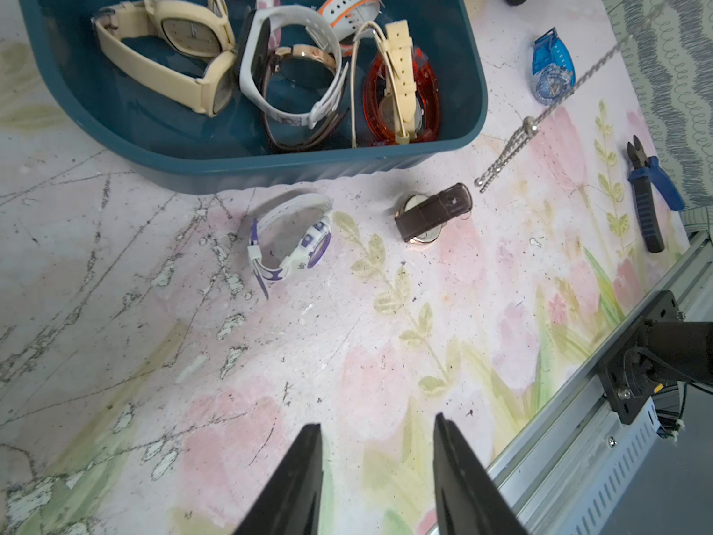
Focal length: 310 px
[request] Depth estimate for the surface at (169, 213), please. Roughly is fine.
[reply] roughly 8 in
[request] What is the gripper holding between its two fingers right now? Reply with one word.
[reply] Nothing
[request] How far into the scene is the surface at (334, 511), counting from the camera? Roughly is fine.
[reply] roughly 8 in
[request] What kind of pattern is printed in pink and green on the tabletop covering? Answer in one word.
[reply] Floral
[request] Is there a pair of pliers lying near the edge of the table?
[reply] Yes, a pair of pliers is lying near the table's edge on the right.
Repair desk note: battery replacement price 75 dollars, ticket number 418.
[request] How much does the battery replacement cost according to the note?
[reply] The battery replacement costs 75 dollars.
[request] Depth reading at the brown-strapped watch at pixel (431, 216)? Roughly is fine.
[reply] roughly 9 in
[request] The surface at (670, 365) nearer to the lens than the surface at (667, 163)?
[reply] yes
